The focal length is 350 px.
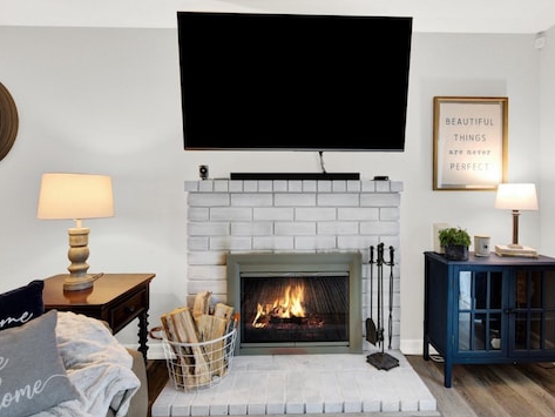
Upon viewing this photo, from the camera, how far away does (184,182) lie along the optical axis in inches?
93.0

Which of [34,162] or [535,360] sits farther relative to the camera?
[34,162]

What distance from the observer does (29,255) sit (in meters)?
2.47

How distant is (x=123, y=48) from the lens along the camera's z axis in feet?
7.85

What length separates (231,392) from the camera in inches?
76.1

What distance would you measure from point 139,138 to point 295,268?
138 centimetres

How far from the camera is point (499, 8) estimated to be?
2015mm

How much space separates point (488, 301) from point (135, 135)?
8.13 feet

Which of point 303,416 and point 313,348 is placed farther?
point 313,348

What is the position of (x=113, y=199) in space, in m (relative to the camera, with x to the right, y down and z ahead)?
(-1.02, -0.06, 2.24)

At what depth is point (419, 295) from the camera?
2.43 m

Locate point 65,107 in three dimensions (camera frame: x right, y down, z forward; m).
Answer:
(-1.43, -0.69, 2.42)

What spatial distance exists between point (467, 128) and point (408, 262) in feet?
3.38

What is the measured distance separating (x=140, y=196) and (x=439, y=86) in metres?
2.22

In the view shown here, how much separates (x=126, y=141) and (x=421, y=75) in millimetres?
2102

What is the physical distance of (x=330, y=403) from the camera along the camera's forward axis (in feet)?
6.00

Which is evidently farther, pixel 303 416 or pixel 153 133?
pixel 153 133

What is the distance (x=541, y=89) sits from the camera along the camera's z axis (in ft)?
7.64

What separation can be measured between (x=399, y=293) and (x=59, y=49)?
9.37 ft

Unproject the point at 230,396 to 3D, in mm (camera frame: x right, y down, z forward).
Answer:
(-243, 998, 1906)

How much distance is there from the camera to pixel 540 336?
6.48ft
